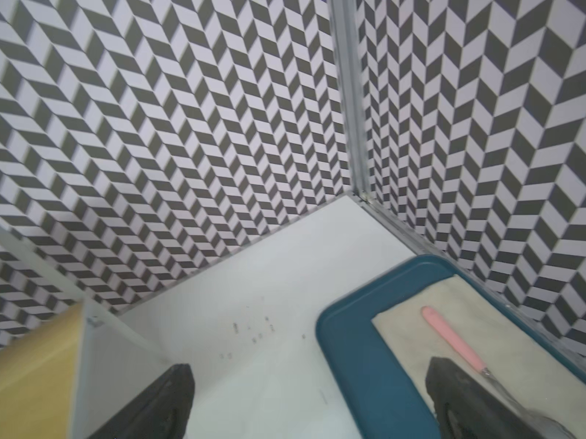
- How far left/right must the TCP travel to sit in line with the pale cloth near <494, 342>? No need to be exact.
- 229 mm right
- Should the hand be moved left or right to match up with the pink-handled spoon near <452, 342>?
- right
- What lateral correction lines the TCP up with the blue tray near <342, 342>? No need to be exact.
- 71 mm right
- How far in the gripper's pointing direction does the blue tray near <342, 342> lie beyond the fingertips? No need to be exact.
- 170 mm
